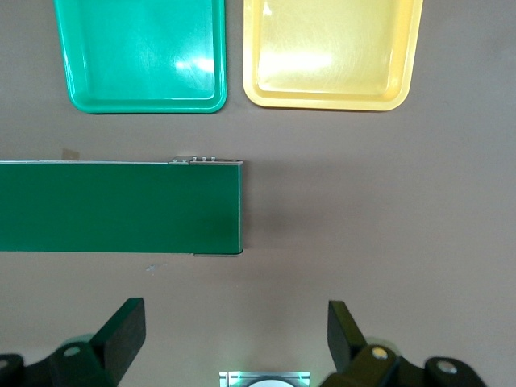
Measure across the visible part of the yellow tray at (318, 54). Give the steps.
Actual size ≈ 26.5 cm
Edges: (243, 55), (414, 55)
Size in the image = 414 − 243 = 171 px
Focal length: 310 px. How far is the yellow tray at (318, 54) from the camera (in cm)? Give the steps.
Depth = focal length × actual size ÷ size in the image = 310 × 26.5 ÷ 171 = 48.0 cm
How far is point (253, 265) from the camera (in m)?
0.60
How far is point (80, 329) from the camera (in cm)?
64.4
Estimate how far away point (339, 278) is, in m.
0.61
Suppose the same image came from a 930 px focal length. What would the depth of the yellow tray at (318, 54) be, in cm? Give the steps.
Depth = focal length × actual size ÷ size in the image = 930 × 26.5 ÷ 171 = 144.1 cm
